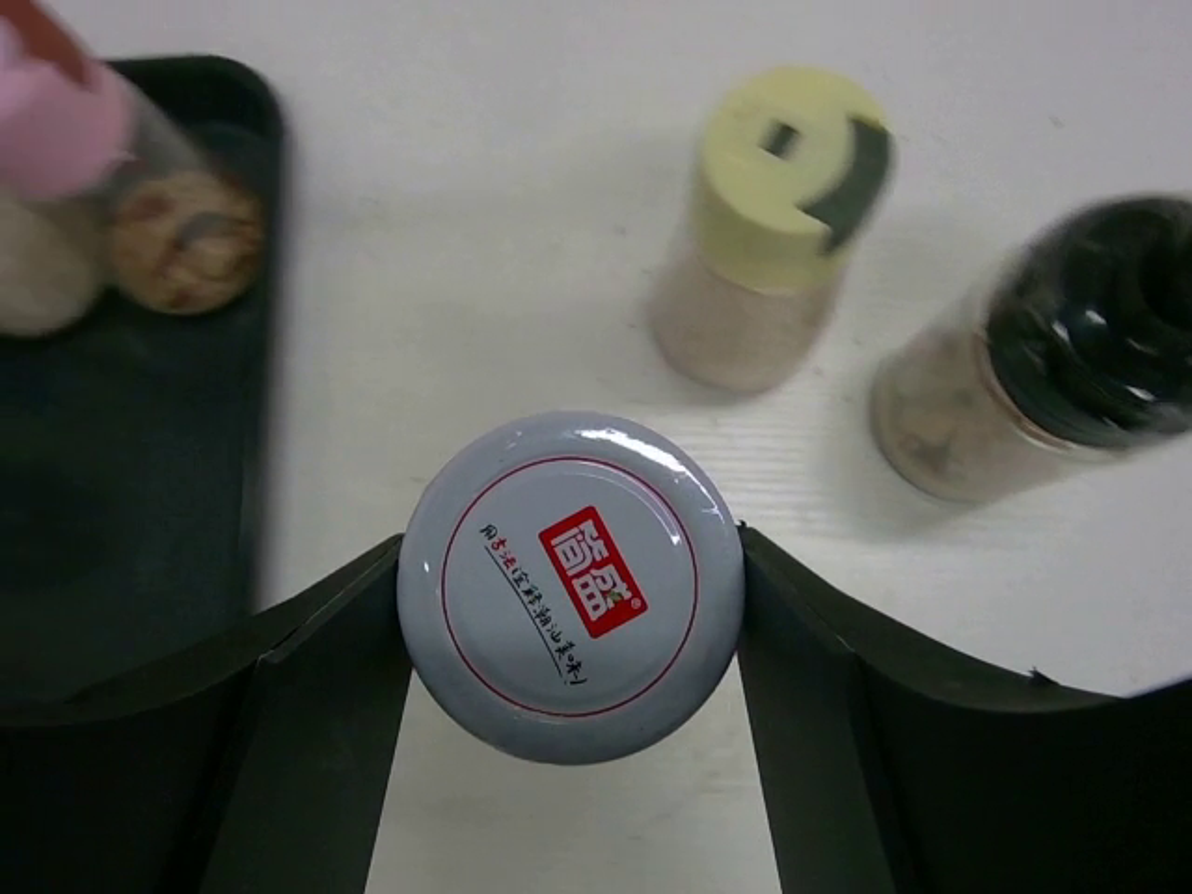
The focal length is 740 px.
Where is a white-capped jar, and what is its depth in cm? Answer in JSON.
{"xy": [572, 567], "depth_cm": 12.6}
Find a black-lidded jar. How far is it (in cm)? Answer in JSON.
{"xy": [1053, 373], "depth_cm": 16.7}
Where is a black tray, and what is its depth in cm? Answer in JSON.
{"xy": [131, 410], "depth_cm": 28.3}
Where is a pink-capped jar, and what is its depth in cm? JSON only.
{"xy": [88, 144], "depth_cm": 20.9}
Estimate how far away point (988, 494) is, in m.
0.245
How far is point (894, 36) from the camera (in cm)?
30.6
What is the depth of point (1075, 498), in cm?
26.2
